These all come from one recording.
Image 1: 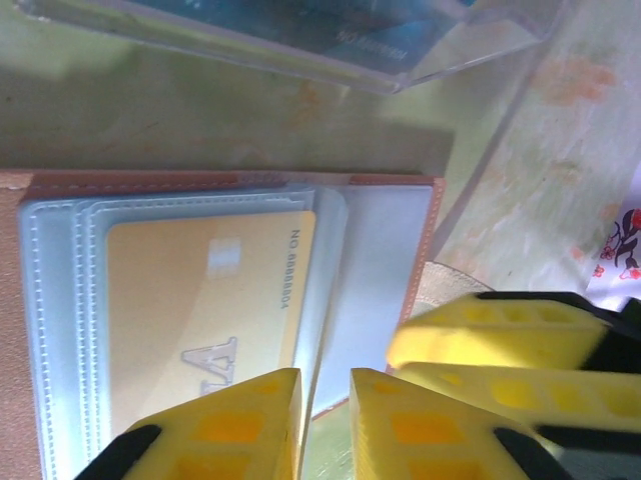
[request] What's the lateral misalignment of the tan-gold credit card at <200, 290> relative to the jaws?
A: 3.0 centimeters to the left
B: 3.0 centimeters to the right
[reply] A
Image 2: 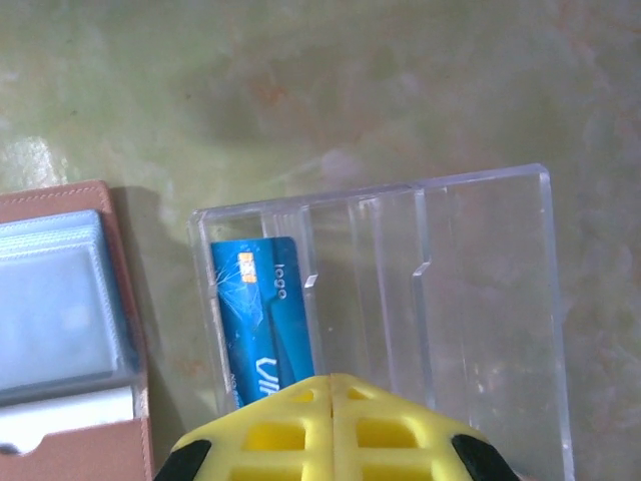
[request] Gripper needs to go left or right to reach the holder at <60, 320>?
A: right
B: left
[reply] B
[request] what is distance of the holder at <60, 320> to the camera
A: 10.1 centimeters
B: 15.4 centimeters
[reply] B
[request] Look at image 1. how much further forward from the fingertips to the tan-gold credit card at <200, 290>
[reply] 0.8 centimeters.
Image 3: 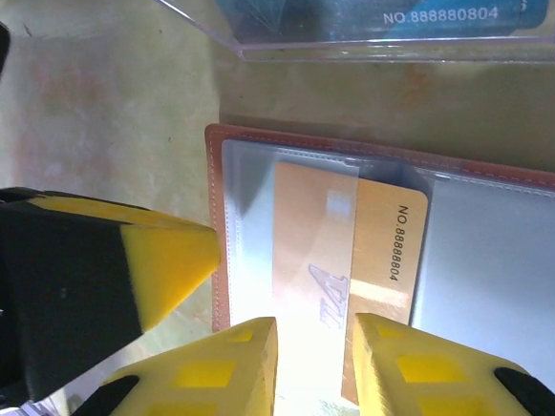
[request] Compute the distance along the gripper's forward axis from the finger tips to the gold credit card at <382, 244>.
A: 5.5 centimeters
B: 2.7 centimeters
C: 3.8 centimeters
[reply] B
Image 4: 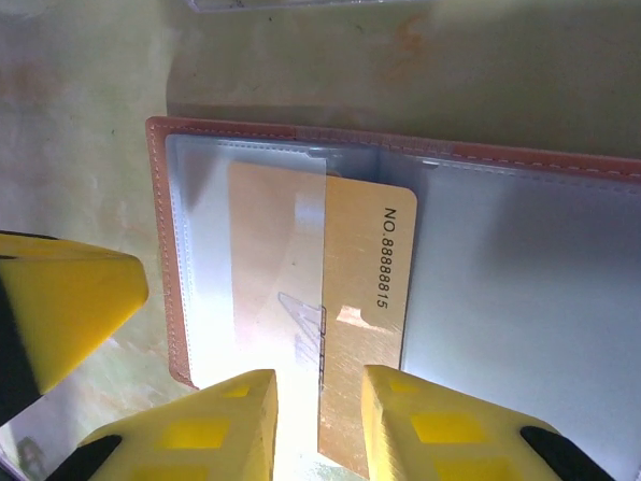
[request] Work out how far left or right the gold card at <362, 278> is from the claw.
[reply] 1.1 centimeters to the right.
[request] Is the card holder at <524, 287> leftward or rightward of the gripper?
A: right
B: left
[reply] A
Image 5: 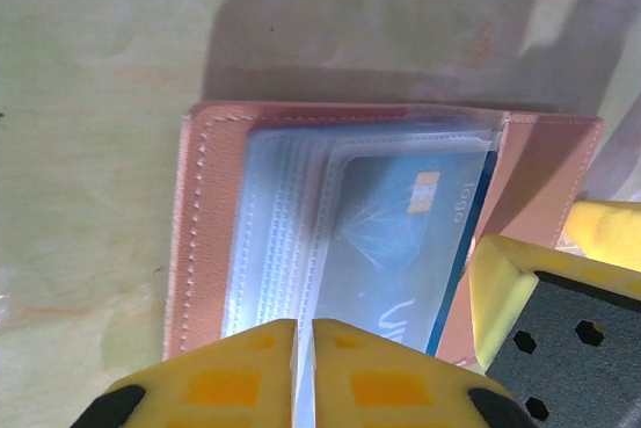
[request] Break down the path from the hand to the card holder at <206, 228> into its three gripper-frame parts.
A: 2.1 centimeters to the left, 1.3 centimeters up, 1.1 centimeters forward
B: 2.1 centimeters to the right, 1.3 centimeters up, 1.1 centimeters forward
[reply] A
